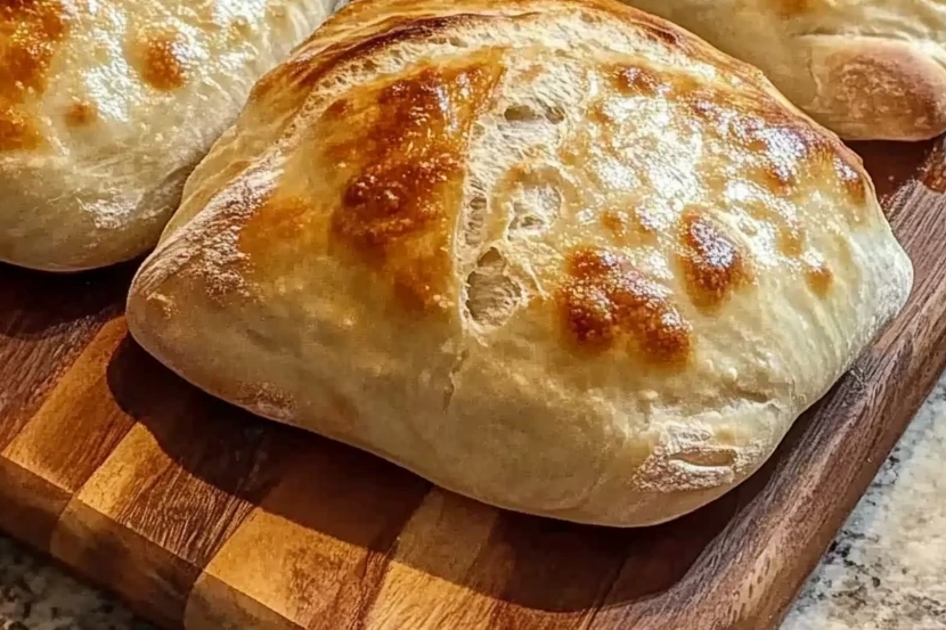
Prompt: distance from camera to the baked bread loaf at <524, 253>?
Response: 429 mm.

Prompt: camera to the spot at pixel <462, 325> distance pls
Response: 425 mm.

Prompt: If I'm looking through this camera, how far away is the spot at pixel <19, 6>?
Response: 475 mm.

Prompt: Checking: how far is the spot at pixel <15, 173> from the baked bread loaf at <524, 253>?
Response: 99 mm.

Prompt: Find the depth of the spot at pixel <658, 354>.
Response: 422 mm.

Prompt: Where along the depth axis is the spot at pixel <15, 173>, counting from the camera?
Response: 461 mm.

